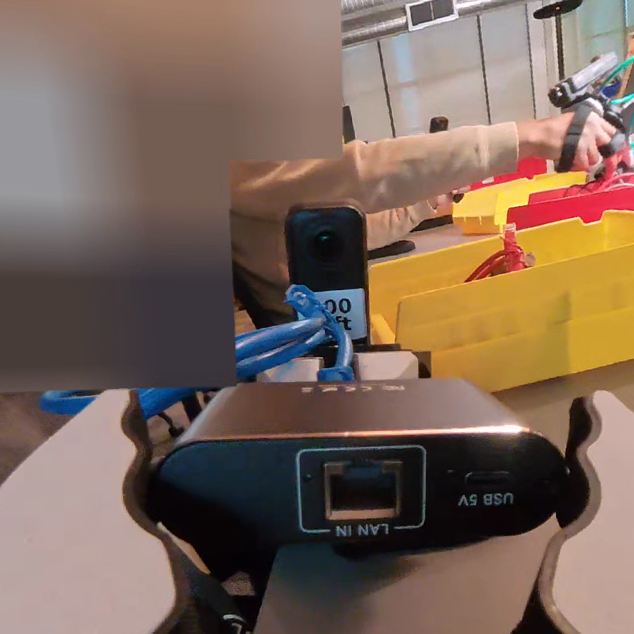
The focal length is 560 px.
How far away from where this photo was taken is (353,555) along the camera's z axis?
11.98 inches

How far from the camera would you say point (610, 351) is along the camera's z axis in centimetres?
46.5

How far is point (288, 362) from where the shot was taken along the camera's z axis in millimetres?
208

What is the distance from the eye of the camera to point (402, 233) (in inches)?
54.03

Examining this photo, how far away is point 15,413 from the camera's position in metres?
0.31

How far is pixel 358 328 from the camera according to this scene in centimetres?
33.1

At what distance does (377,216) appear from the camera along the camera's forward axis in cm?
132.8

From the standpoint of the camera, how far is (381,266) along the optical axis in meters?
0.64
